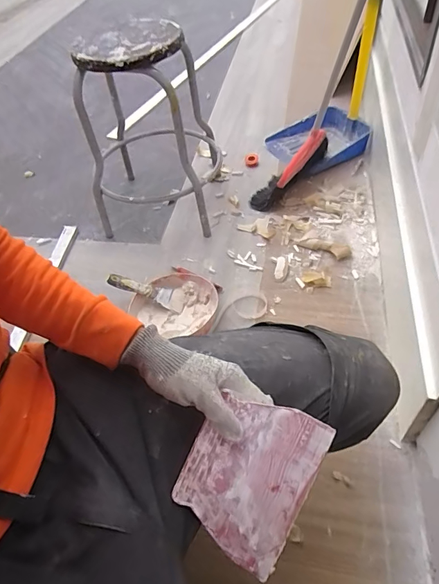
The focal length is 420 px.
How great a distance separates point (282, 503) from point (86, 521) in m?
0.20

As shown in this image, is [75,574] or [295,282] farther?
[295,282]

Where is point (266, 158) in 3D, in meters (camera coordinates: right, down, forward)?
(0.164, -0.466, 1.450)

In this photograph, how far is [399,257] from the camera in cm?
109.5

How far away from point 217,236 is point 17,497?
35.04 inches

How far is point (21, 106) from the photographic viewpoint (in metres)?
1.89

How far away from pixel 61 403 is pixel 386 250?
943 mm

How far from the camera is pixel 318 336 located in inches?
21.90

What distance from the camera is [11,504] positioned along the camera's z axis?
416 mm

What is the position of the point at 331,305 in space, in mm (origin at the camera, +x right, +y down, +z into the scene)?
(274, 33, 1017)

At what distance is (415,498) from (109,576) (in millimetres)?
551

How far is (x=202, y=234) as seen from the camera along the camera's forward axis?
1204 millimetres

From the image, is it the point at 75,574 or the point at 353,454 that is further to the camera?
the point at 353,454

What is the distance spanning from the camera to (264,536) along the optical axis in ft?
1.43

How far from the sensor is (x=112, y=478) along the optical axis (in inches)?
17.83

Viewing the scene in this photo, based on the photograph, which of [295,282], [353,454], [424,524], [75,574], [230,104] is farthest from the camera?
[230,104]

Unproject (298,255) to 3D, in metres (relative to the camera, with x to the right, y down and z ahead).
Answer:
(0.213, -0.098, 1.123)

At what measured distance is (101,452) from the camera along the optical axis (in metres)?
0.47

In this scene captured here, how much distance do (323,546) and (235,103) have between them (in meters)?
1.62

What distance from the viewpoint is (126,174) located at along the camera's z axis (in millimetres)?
1430

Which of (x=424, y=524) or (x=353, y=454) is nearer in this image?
(x=424, y=524)

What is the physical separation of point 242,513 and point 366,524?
371 millimetres

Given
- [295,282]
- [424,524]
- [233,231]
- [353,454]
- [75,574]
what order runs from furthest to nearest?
[233,231] → [295,282] → [353,454] → [424,524] → [75,574]
